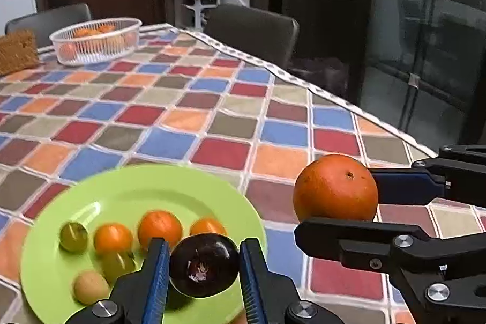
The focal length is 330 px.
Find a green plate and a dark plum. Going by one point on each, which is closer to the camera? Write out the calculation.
Green plate: pixel (121, 190), depth: about 33.9 cm
Dark plum: pixel (204, 265), depth: about 11.7 cm
Depths: 11.7 < 33.9
Answer: dark plum
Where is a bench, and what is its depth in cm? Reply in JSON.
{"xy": [153, 121], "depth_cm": 49.9}
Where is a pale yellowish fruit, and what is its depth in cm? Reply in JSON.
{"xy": [91, 286], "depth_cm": 22.5}
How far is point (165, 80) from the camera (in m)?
0.646
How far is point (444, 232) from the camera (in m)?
0.285
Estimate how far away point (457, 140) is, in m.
1.048
